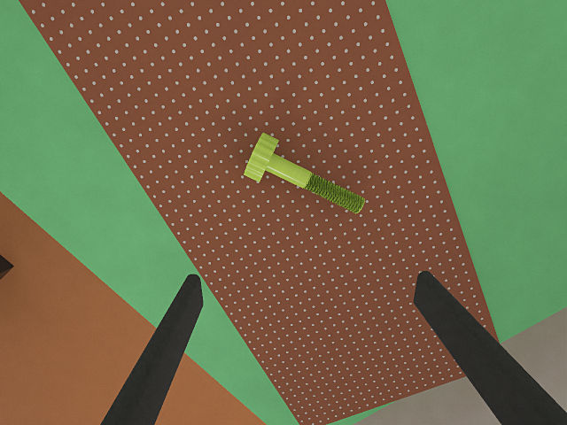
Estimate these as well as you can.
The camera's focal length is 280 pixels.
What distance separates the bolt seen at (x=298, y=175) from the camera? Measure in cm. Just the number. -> 28.3
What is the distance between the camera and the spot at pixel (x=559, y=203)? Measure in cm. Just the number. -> 32.5
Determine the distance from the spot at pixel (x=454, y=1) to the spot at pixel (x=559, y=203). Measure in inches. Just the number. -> 10.2
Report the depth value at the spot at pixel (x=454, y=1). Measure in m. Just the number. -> 0.267
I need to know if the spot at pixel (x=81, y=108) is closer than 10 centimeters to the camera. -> no
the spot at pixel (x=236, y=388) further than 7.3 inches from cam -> yes
